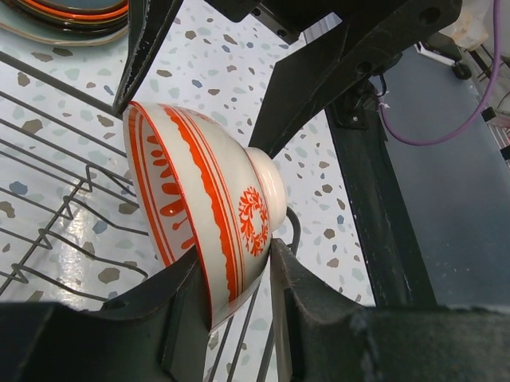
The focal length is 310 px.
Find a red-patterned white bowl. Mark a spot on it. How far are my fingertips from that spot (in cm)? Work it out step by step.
Where the fingertips would meet: at (242, 244), depth: about 14.8 cm
Red-patterned white bowl: at (211, 194), depth: about 10.8 cm
Ahead = object depth - fingertip depth = 10.8 - 14.8 = -4.0 cm
Right of the fingertips: about -0.9 cm
Down from the fingertips: about -2.4 cm
Total distance = sqrt(ahead^2 + right^2 + down^2) = sqrt((-4.0)^2 + (-0.9)^2 + (-2.4)^2) = 4.8 cm
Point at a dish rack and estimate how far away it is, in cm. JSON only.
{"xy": [62, 192], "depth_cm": 30.6}
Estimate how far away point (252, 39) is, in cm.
53.4
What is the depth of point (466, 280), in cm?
50.1
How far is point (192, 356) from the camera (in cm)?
8.6
